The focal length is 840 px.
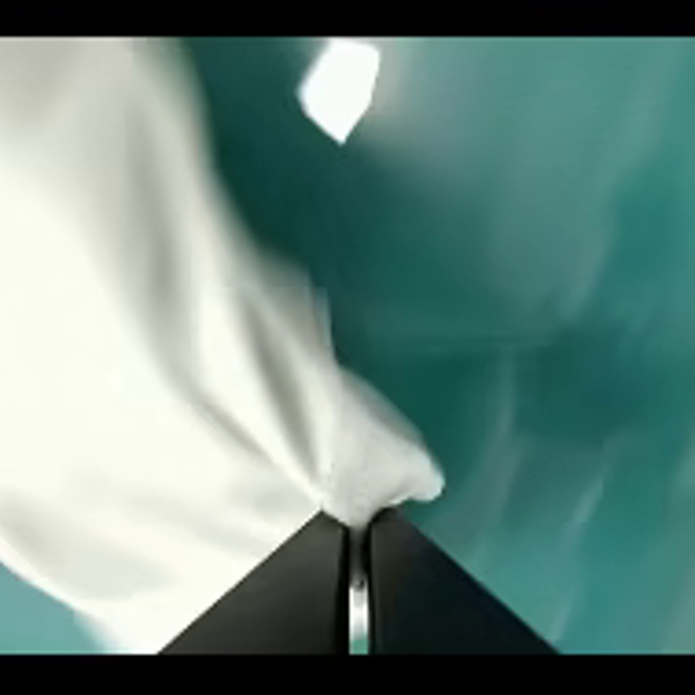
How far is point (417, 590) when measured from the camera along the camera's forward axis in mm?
121

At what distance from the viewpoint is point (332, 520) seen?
0.494 ft

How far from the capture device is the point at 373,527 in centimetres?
14.7

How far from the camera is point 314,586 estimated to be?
4.81 inches

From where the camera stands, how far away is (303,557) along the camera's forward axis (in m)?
0.133

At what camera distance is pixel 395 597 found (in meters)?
0.119

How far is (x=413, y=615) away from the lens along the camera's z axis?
0.113 m

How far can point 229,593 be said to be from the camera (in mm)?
118
